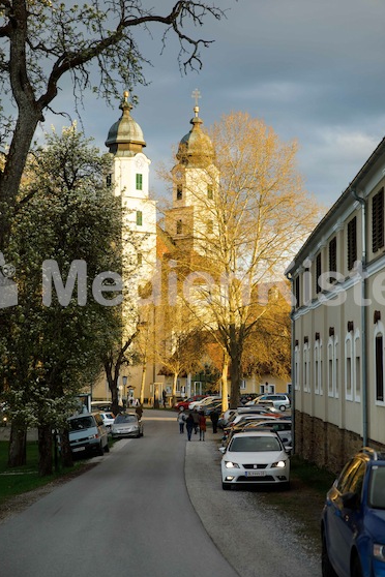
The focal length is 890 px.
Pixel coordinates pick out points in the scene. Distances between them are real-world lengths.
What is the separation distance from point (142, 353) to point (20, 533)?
214 ft

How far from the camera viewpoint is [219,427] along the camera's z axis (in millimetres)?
51351

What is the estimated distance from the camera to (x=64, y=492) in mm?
21937

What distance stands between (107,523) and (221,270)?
28283 millimetres

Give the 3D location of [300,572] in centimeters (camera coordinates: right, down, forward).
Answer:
(131, 343, 1082)

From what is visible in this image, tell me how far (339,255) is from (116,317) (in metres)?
8.34

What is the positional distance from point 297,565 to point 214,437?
3763 centimetres

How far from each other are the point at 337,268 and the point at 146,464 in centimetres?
1139

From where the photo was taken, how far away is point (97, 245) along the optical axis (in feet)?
89.0

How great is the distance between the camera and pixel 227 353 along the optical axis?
157ft

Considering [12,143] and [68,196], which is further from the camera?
[68,196]

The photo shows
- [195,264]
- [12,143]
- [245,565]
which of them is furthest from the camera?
[195,264]

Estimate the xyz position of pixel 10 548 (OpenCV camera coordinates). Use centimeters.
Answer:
(-255, 365, 1255)

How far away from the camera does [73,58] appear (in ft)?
50.8

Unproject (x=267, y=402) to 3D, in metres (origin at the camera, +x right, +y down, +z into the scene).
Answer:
(5.49, 8.37, 65.50)

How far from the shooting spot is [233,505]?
1897 centimetres

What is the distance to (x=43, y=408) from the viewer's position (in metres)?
25.3

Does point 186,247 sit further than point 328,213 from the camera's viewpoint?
Yes

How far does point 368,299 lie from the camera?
19962 mm

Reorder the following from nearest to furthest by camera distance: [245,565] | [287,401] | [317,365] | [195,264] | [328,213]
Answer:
[245,565]
[328,213]
[317,365]
[195,264]
[287,401]

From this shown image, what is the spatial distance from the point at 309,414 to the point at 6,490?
12.0 m

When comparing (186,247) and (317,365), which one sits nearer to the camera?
(317,365)

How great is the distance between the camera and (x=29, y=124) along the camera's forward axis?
49.7 ft
